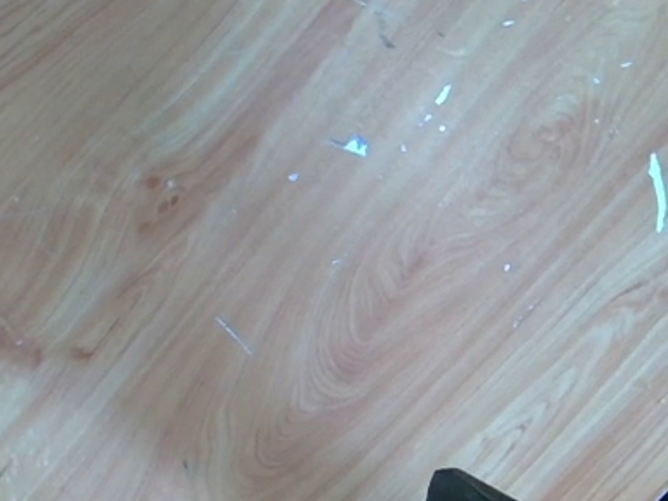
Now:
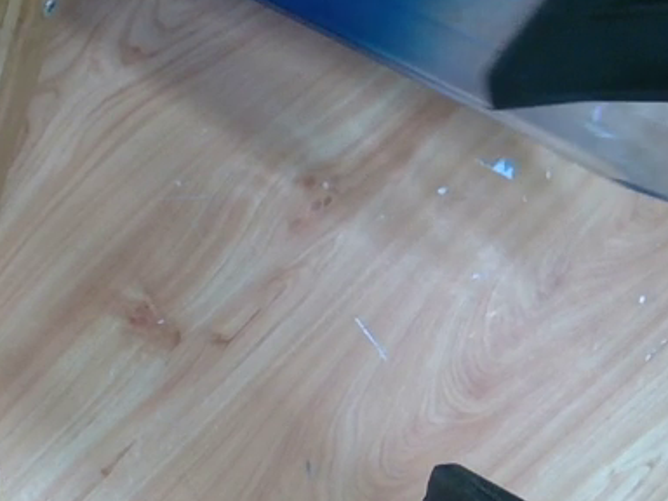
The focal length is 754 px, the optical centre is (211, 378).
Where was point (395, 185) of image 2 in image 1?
[244, 176]
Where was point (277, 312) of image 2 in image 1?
[136, 320]
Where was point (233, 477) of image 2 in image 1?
[114, 483]
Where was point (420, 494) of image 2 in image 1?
[298, 480]
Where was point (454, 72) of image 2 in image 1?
moved
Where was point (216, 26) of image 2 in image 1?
[32, 22]
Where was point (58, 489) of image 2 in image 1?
out of view
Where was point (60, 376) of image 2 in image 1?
out of view
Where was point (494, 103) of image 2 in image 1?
moved
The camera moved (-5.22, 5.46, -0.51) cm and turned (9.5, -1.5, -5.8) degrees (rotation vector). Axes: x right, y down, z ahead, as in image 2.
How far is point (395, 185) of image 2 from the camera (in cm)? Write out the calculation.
Match in image 1: (244, 176)
Lens distortion: small
Without the rotation = (244, 176) rotated by (-9.5, 1.5, 5.8) degrees = (276, 310)
Parallax in y = 310 - 185 = 125 px
Pixels from centre = 310 - 378 = -68 px
Depth = (focal length * move down - pixels from centre * move ahead) / parallax = (754 * 5.46 - (-68) * (-0.51)) / 125 = (4116.84 - 34.68) / 125 = 4082.16 / 125 = 32.7 cm
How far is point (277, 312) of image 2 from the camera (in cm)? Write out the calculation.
Match in image 1: (136, 320)
Lens distortion: small
Without the rotation = (136, 320) rotated by (-9.5, 1.5, 5.8) degrees = (156, 439)
Parallax in y = 439 - 312 = 127 px
Pixels from centre = 439 - 378 = 61 px
Depth = (focal length * move down - pixels from centre * move ahead) / parallax = (754 * 5.46 - 61 * (-0.51)) / 127 = (4116.84 - (-31.11)) / 127 = 4147.95 / 127 = 32.7 cm
